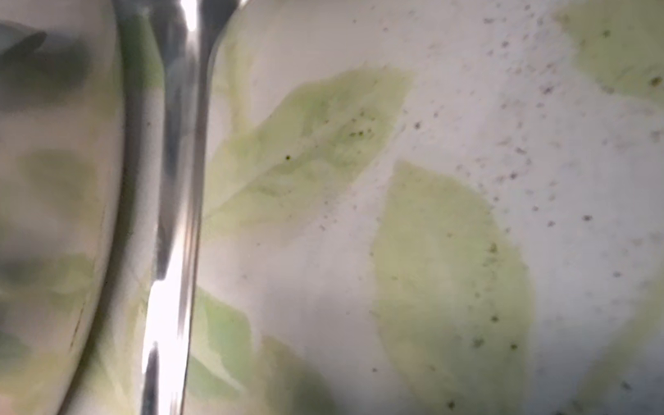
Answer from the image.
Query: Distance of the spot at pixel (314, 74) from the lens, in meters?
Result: Around 0.128 m.
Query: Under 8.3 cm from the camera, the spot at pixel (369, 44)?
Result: No.
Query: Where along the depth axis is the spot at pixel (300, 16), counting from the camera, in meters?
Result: Around 0.133 m.
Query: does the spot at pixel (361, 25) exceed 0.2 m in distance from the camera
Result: No.
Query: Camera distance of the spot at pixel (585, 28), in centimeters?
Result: Around 10.9 cm.
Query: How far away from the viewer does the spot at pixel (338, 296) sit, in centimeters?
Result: Around 11.4 cm.
